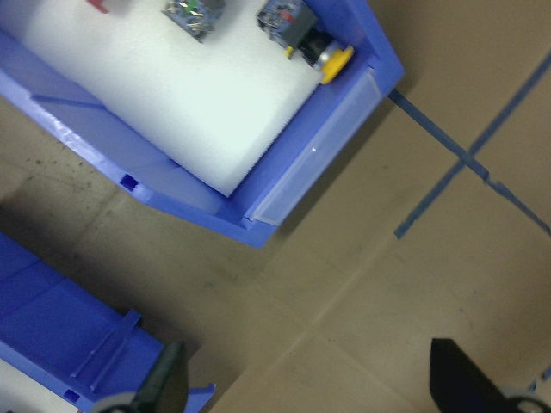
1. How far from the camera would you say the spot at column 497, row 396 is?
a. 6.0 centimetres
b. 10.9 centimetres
b
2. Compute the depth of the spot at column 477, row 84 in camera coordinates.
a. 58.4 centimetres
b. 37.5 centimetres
b
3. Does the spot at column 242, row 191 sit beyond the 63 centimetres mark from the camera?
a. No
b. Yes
a
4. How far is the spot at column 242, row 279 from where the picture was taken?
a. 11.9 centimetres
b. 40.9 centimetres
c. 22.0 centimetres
b
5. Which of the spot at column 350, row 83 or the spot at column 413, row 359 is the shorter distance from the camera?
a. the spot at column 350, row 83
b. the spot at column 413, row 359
a
